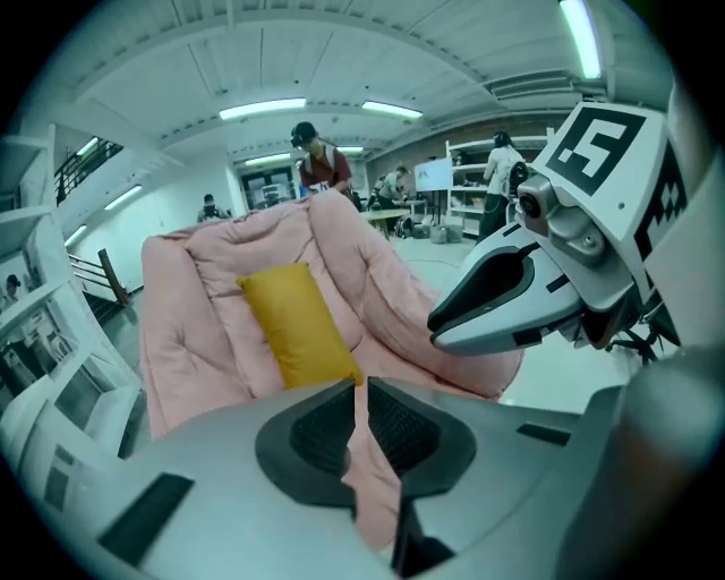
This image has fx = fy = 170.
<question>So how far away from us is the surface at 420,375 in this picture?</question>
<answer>36.1 centimetres.</answer>
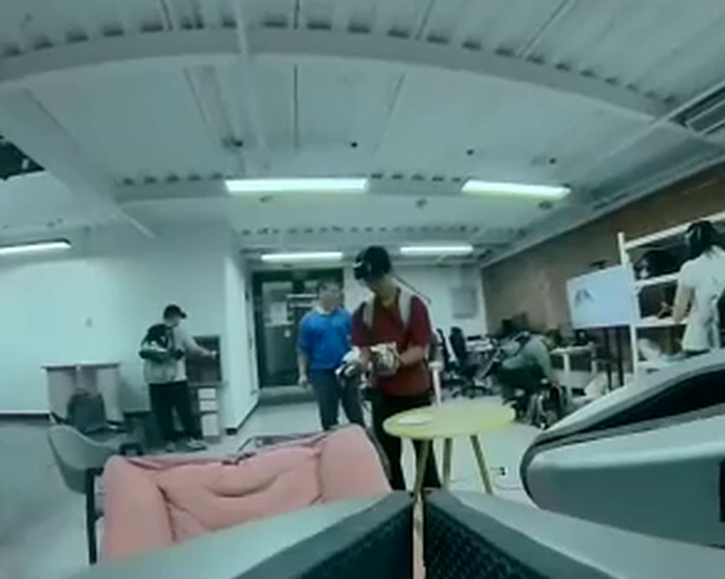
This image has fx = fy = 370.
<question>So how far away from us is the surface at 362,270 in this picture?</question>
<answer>196.1 centimetres.</answer>
